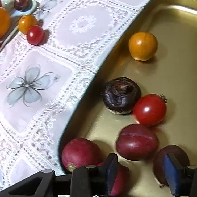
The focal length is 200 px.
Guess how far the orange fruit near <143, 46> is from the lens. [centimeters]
23.4 centimeters
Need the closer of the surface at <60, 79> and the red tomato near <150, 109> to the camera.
The red tomato near <150, 109>
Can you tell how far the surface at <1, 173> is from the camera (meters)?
0.240 meters
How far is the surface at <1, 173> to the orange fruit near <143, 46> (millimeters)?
252 millimeters
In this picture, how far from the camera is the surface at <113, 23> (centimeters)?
29.6 centimeters
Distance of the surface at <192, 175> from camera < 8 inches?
Yes
